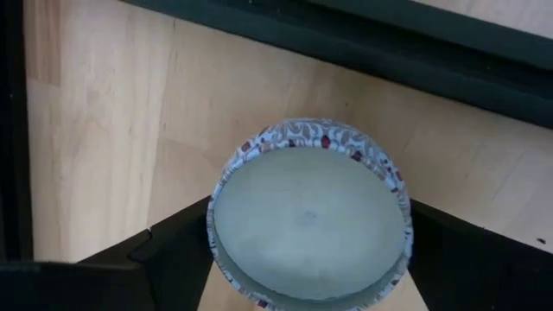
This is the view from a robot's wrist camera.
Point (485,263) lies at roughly 0.061 m from the camera.
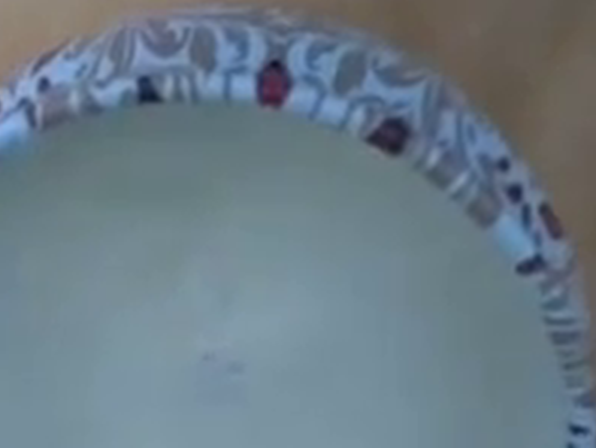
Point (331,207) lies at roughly 0.078 m from the camera.
